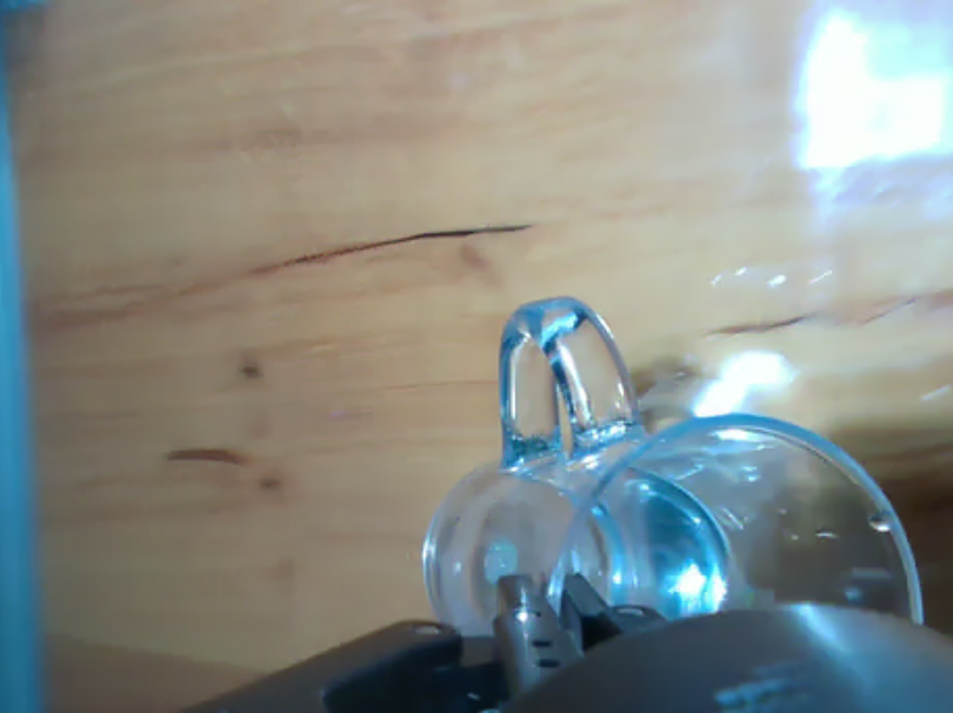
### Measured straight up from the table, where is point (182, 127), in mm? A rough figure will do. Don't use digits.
Zero millimetres.

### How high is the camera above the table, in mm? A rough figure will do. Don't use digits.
Four hundred eighty-seven millimetres.

